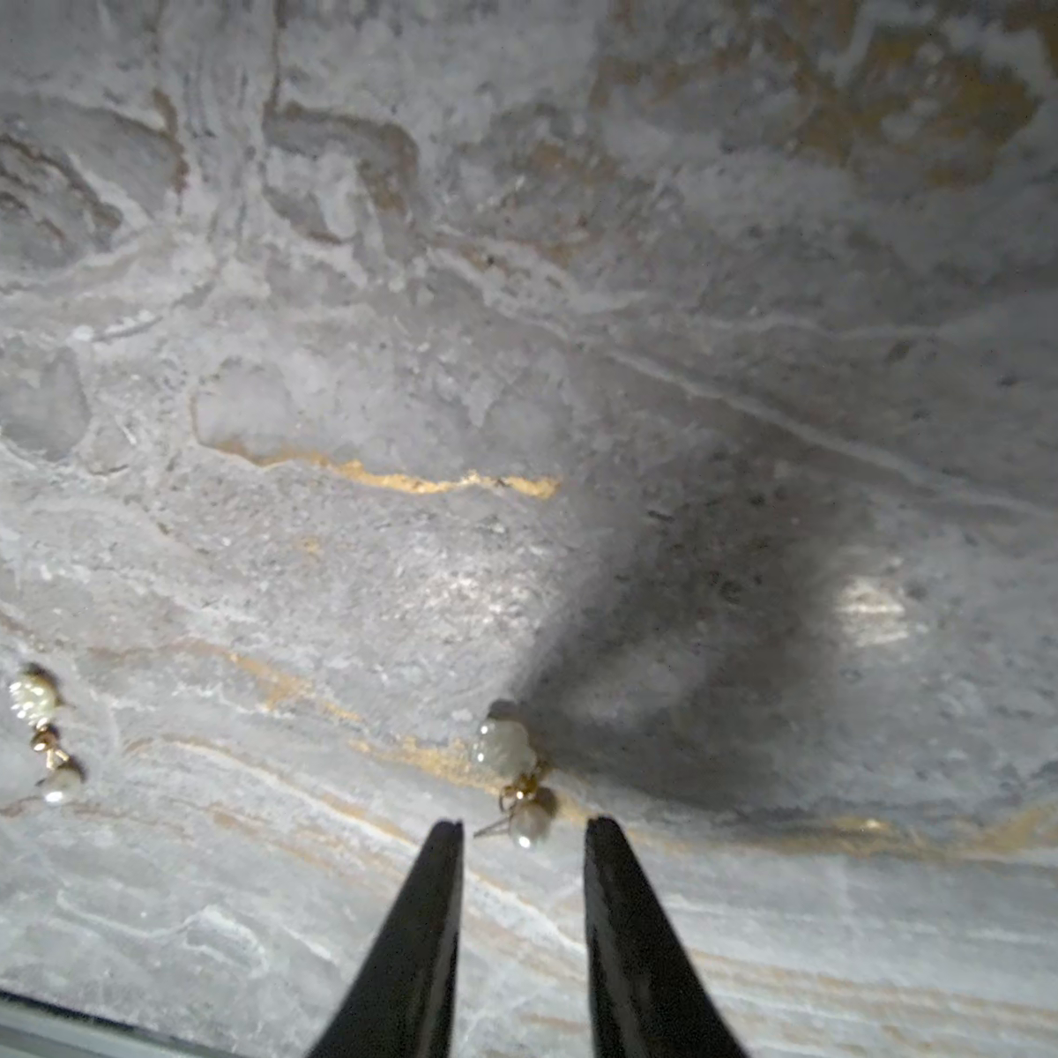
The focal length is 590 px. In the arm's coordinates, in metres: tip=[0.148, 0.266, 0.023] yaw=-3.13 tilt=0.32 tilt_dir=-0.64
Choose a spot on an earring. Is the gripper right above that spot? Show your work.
Earring: at (505, 742)
Going straight down, the gripper lands at: (559, 777)
Offset right in the picture ~ -0.010 m
Offset up in the picture ~ 0.006 m
Picture right, in the arm's axes = (cos(yaw), sin(yaw)) = (cos(-3.13), sin(-3.13)) = (-1.000, -0.012)
Picture up, in the arm's axes = (-sin(yaw), cos(yaw)) = (0.012, -1.000)
Move = offset right * picture right + offset up * picture up = -0.010 * (-1.000, -0.012) + 0.006 * (0.012, -1.000) = (0.010, -0.006) m
Target = tip + move = (0.148, 0.266) + (0.010, -0.006) = (0.158, 0.260) m
Distance to move = sqrt(0.010**2 + (-0.006)**2) = 0.012 m
Lined up (within 0.02 m)? 0.012 < 0.02, so yes
